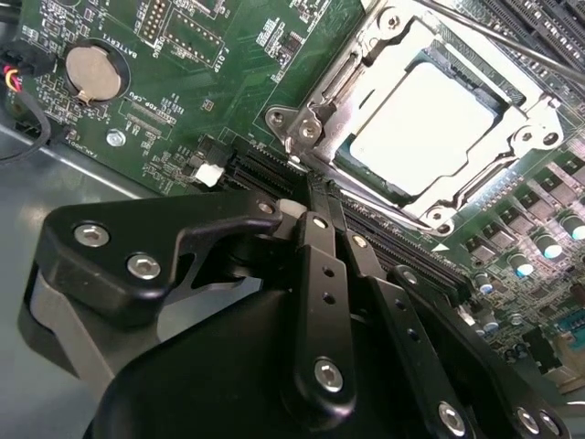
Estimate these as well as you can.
**Question:** Tell me how far it is between pixel column 362, row 176 and pixel column 454, row 214. Report lengths in mm. Number only.
**Answer:** 45

**Question:** Give me the range from the camera to pixel column 454, row 214. Report lengths in mm. Number only.
**Answer:** 161

**Question:** How much more depth does pixel column 525, row 194 have than pixel column 76, row 34? Report lengths in mm. Number only.
**Answer:** 28

**Question:** Distance of pixel column 368, row 377 from the lens? Report lengths in mm. Number only.
**Answer:** 74

**Question:** Pixel column 413, row 99 from pixel column 525, row 194, distance? Report lengths in mm. Number only.
**Answer:** 74

**Question:** How much distance lies between pixel column 76, row 34 and pixel column 368, row 377, point to point? Report lengths in mm. Number only.
**Answer:** 149

**Question:** Can you tell if pixel column 362, row 176 is more than 100mm away from the camera?
**Answer:** yes

**Question:** For this image, determine the depth of pixel column 413, row 99. Report lengths in mm. Number only.
**Answer:** 130

